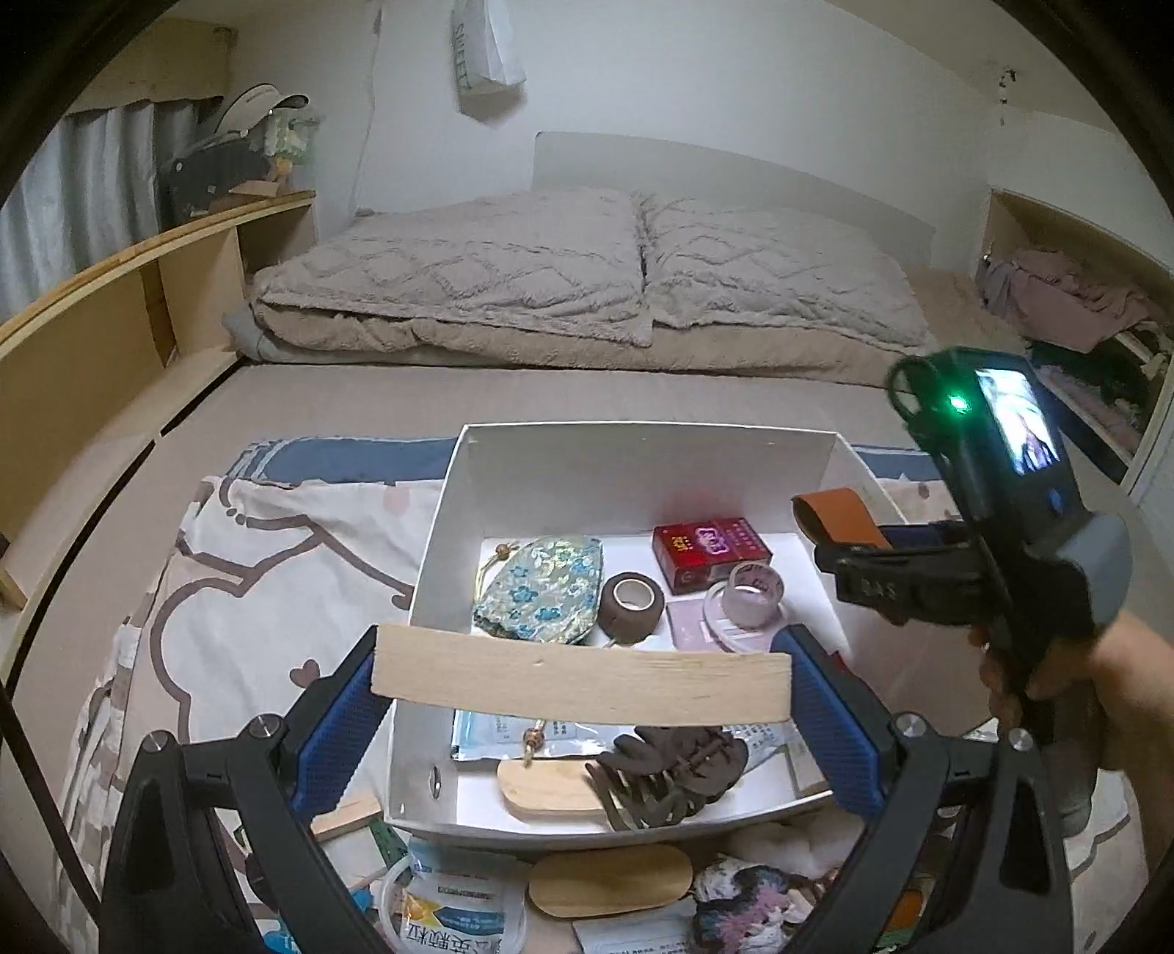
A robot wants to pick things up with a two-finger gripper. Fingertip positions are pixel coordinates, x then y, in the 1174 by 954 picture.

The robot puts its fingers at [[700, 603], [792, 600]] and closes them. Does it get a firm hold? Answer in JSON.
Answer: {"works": true}

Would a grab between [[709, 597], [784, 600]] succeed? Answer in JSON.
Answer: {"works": true}

